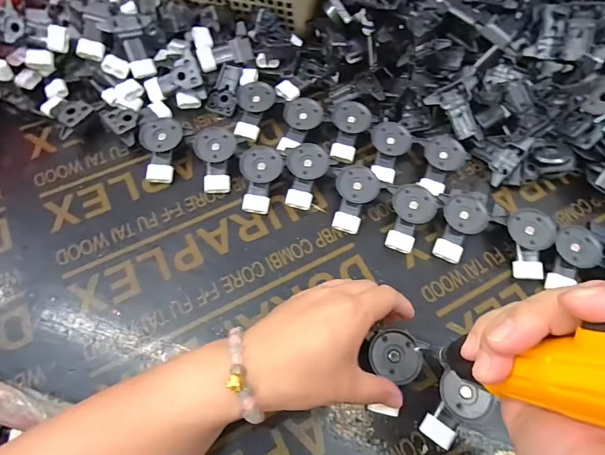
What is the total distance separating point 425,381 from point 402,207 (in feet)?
0.533

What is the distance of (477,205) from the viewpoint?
37.8 centimetres

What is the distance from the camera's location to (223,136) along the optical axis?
403 millimetres

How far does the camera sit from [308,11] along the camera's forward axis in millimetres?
450

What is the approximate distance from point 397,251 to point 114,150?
32.9 centimetres

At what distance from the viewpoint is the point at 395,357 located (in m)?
0.315

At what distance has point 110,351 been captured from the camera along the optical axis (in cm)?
33.2

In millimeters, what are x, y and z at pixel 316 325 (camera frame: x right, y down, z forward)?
(10, 68, 260)

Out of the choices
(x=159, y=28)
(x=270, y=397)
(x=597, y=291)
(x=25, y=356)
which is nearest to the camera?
(x=597, y=291)

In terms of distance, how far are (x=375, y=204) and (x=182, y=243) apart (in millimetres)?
205

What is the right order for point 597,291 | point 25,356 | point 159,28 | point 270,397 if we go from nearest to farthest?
point 597,291 → point 270,397 → point 25,356 → point 159,28

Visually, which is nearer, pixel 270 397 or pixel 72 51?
pixel 270 397

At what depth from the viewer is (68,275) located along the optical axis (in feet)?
1.175

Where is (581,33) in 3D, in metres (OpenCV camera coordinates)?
(0.297, -0.206, 0.396)

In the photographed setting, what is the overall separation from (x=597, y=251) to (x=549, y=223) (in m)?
0.050

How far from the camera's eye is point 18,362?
1.063 ft

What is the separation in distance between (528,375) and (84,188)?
1.375 ft

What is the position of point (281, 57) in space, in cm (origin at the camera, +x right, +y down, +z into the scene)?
(-2.5, -20.2, 44.6)

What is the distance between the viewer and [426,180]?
1.347 feet

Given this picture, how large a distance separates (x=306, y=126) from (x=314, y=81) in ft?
0.231

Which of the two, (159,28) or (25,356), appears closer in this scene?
(25,356)

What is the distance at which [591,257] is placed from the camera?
1.176ft

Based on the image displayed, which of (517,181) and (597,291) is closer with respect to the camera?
(597,291)
